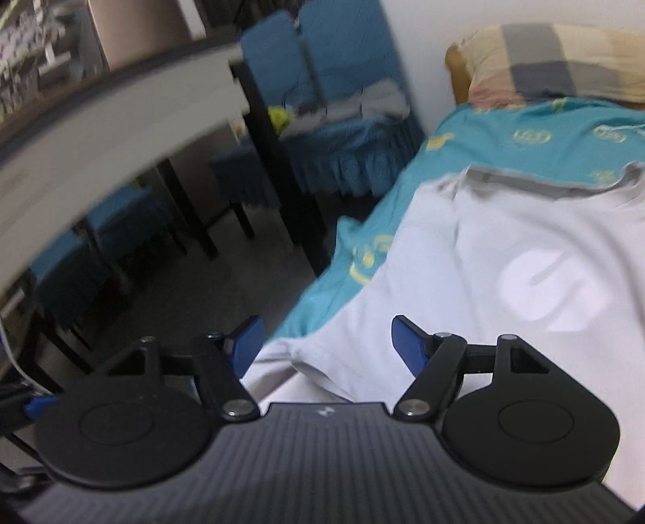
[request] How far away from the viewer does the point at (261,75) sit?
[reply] 113.1 centimeters
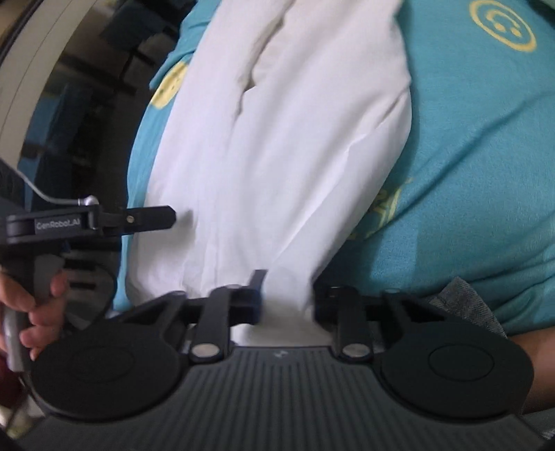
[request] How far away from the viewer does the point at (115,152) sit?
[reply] 124.3 centimeters
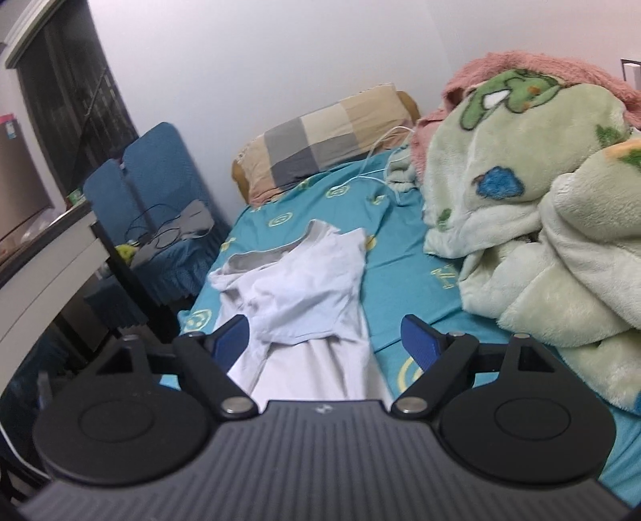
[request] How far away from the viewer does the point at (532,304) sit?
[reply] 22.2 centimeters
